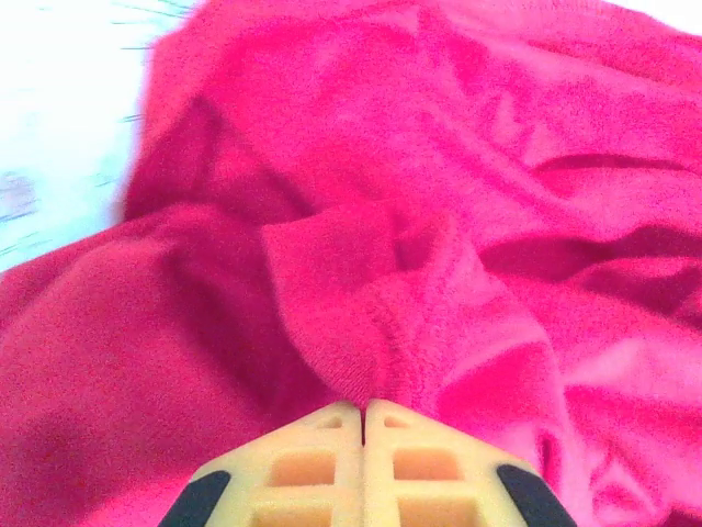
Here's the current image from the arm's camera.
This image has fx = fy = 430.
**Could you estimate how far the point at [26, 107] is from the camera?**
Approx. 15.5 cm

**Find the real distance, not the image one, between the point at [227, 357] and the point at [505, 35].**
Approx. 16.5 cm

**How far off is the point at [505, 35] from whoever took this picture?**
Approx. 17.4 cm

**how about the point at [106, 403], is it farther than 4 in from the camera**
Yes

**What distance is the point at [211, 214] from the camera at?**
Approx. 15.0 cm

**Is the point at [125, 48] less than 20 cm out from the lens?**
Yes

